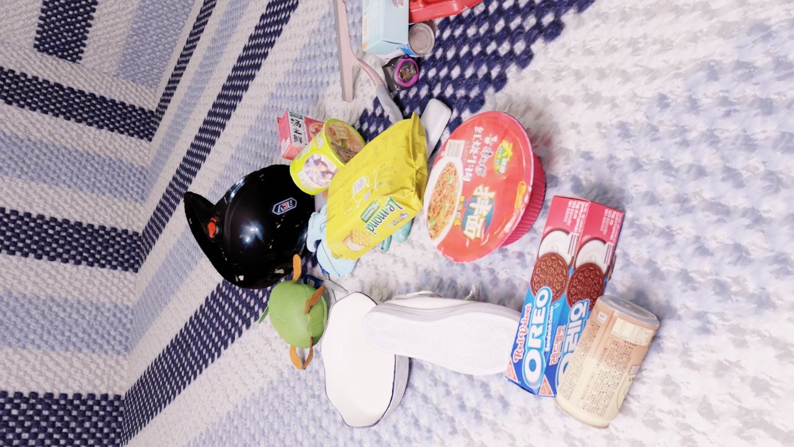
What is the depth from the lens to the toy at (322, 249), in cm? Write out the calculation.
Opposite edges: (311, 214), (346, 276)
Real size across the line of sight ≈ 13.1 cm
Apparent size = sqrt((346 - 311)^2 + (276 - 214)^2) = 71 px
Focal length ≈ 570 px
Depth = focal length * real size / apparent size = 570 * 13.1 / 71 = 105.2 cm
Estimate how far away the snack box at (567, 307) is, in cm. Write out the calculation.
Opposite edges: (590, 201), (537, 395)
Real size across the line of sight ≈ 21.2 cm
Apparent size = sqrt((590 - 537)^2 + (395 - 201)^2) = 201 px
Depth = focal length * real size / apparent size = 570 * 21.2 / 201 = 60.1 cm
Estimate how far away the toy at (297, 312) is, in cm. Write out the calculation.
Opposite edges: (295, 254), (303, 369)
Real size across the line of sight ≈ 21.9 cm
Apparent size = sqrt((303 - 295)^2 + (369 - 254)^2) = 115 px
Depth = focal length * real size / apparent size = 570 * 21.9 / 115 = 108.5 cm
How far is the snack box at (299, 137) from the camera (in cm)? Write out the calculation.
Opposite edges: (290, 111), (290, 160)
Real size across the line of sight ≈ 10.0 cm
Apparent size = 160 - 111 = 49 px
Depth = focal length * real size / apparent size = 570 * 10.0 / 49 = 116.3 cm
